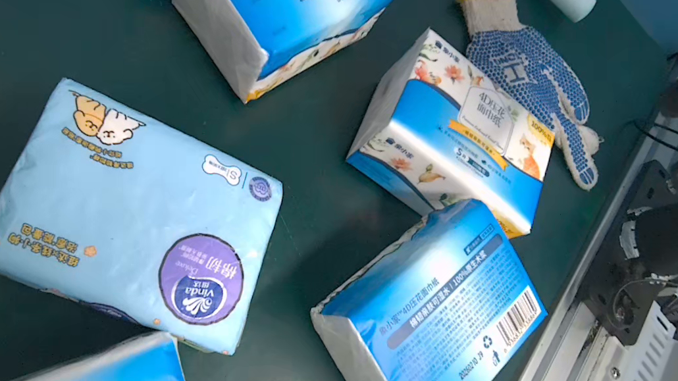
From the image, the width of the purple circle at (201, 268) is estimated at 4.3 centimetres.
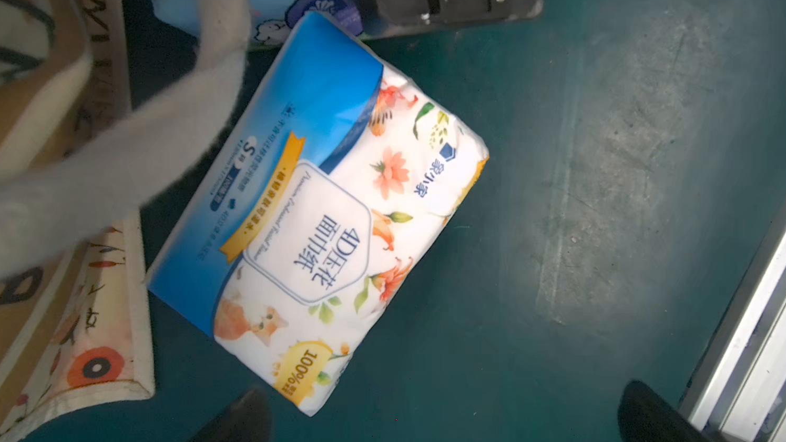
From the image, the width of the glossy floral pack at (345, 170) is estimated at 8.0 centimetres.
